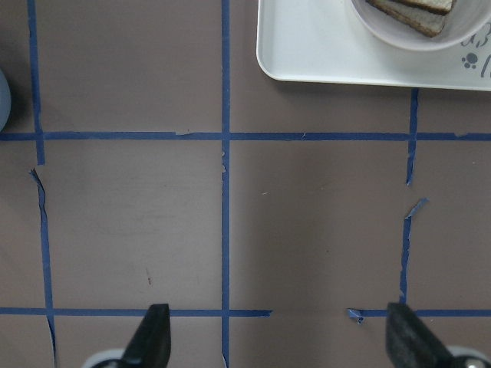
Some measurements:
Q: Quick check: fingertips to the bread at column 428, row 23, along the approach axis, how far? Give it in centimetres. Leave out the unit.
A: 29.4
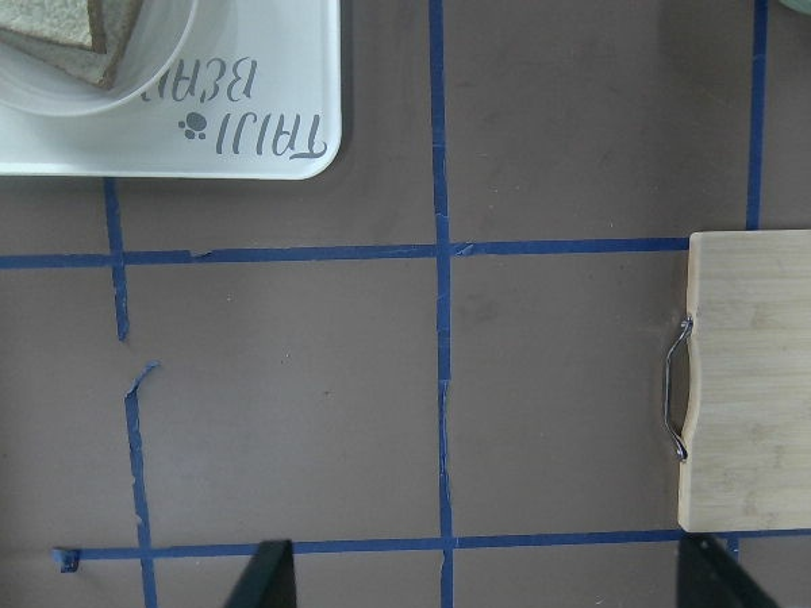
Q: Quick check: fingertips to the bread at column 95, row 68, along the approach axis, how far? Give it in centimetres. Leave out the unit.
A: 29.4
